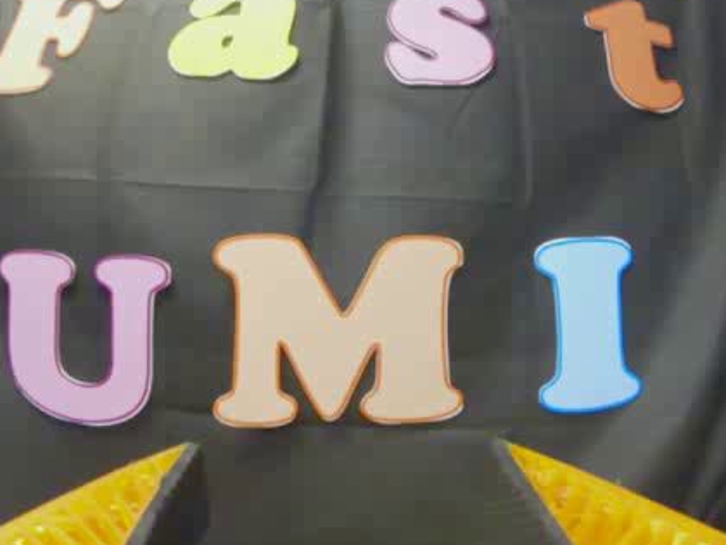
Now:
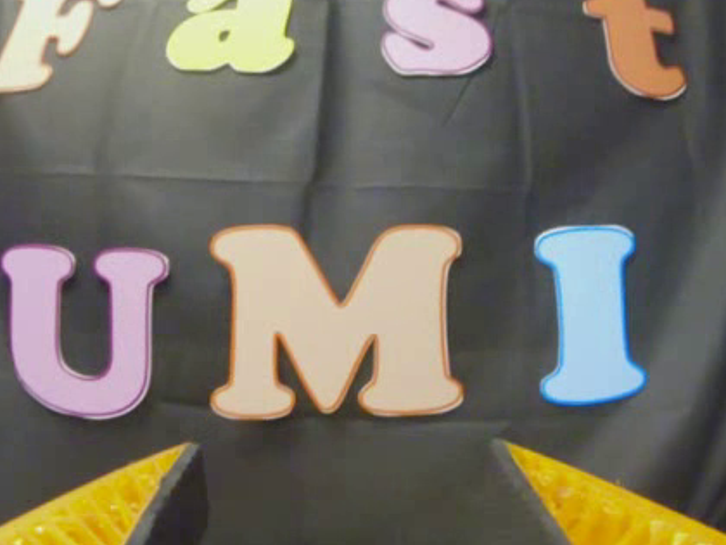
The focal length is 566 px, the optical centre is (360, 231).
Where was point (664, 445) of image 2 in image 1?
[660, 450]
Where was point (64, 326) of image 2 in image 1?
[64, 332]
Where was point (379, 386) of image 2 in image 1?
[381, 394]
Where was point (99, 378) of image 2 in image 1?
[99, 384]
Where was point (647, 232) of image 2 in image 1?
[644, 244]
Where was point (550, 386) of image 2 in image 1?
[548, 395]
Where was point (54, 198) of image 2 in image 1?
[53, 203]
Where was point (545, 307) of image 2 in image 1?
[544, 317]
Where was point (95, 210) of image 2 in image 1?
[96, 216]
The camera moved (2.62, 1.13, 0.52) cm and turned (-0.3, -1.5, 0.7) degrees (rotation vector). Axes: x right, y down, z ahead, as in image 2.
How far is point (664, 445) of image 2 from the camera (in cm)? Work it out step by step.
In image 1: (660, 450)
Lens distortion: too large to triangulate
Depth ≈ 75.6 cm
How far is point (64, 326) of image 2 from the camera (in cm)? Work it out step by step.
In image 1: (64, 332)
Lens distortion: too large to triangulate
Depth ≈ 77.8 cm
